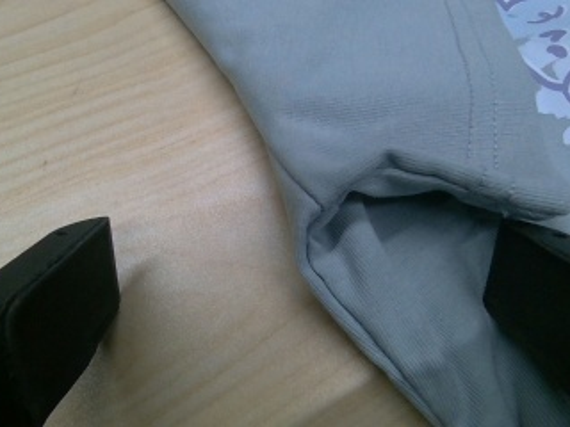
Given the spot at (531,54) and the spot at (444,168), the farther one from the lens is the spot at (531,54).
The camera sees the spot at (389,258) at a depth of 9 centimeters.
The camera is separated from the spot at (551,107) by 11 centimeters.
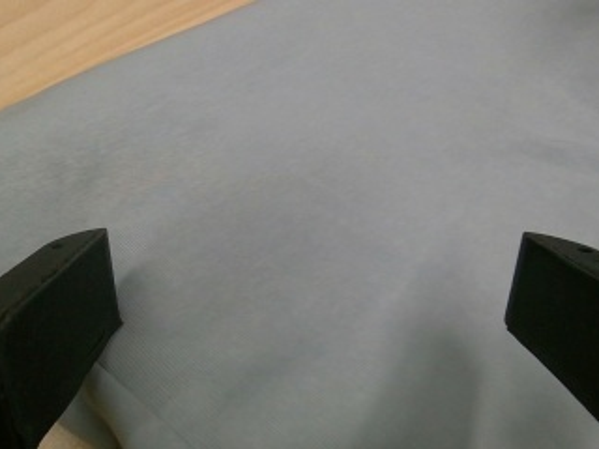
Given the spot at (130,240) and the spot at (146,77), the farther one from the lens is the spot at (146,77).
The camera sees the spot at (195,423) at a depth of 8 centimeters.
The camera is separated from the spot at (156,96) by 14 centimeters.
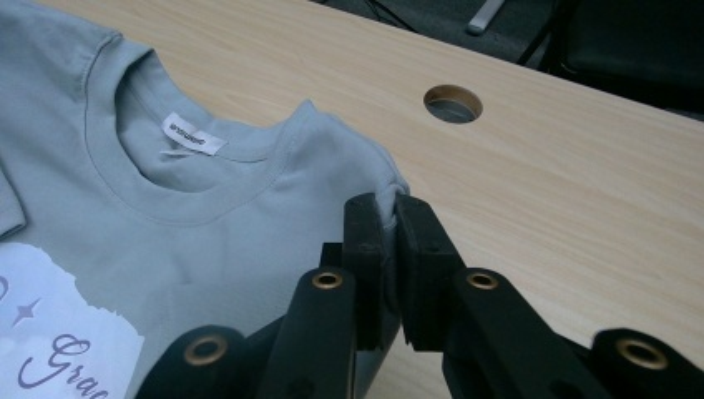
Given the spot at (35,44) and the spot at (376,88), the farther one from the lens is the spot at (376,88).
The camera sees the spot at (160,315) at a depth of 19 centimeters.
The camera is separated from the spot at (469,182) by 26 centimeters.
